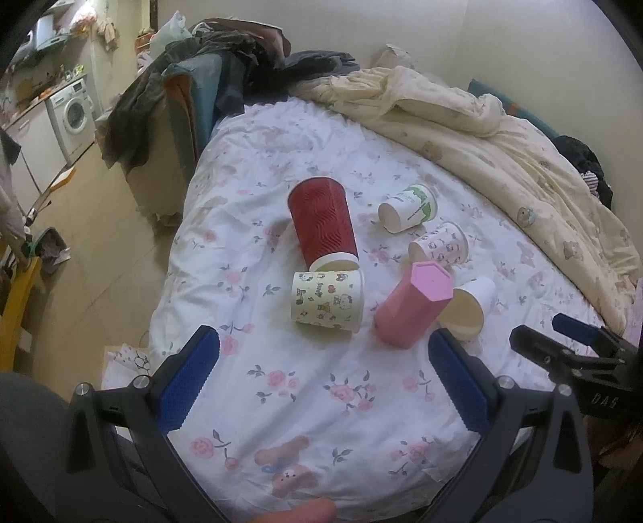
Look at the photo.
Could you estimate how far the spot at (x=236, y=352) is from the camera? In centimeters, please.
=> 22.9 centimeters.
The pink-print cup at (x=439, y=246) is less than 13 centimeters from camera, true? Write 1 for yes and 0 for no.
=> 0
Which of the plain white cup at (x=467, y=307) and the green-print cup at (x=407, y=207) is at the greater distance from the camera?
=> The green-print cup.
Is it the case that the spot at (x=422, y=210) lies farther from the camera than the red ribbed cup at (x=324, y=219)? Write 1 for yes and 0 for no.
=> 1
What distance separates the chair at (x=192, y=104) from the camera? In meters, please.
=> 0.384 meters.
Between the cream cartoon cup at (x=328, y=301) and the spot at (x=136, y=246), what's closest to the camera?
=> The cream cartoon cup at (x=328, y=301).
